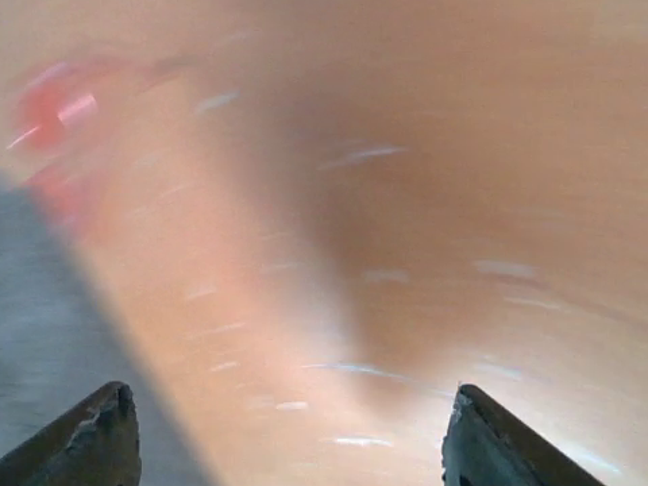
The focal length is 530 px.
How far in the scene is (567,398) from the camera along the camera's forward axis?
215 mm

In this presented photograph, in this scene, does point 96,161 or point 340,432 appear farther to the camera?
point 96,161

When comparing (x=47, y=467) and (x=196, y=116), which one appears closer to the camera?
(x=47, y=467)

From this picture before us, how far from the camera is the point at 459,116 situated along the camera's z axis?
22.6 cm

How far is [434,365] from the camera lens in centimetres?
24.8

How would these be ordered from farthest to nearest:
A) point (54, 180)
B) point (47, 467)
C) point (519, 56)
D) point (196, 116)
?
point (54, 180), point (196, 116), point (519, 56), point (47, 467)

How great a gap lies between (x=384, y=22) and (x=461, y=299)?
0.130m

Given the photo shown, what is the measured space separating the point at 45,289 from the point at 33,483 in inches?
5.08

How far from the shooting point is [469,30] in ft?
0.720

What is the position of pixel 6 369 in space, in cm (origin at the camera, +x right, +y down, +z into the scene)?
(-9.9, 3.9, 15.8)

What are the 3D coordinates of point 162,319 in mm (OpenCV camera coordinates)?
(-115, 54, 370)

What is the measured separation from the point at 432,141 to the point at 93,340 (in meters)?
0.160

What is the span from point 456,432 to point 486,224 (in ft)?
0.478

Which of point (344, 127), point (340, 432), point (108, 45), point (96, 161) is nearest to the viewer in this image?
point (344, 127)

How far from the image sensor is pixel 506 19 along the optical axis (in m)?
0.210

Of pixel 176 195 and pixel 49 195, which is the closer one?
pixel 176 195

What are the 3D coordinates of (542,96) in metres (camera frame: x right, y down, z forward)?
(0.083, -0.056, 0.206)

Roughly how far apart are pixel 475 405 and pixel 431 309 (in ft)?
0.535

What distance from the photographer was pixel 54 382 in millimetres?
163

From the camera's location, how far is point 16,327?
16.3 centimetres

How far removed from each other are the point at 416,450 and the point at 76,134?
34.7 centimetres

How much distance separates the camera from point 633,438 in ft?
0.666

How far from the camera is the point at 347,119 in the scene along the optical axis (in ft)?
0.851
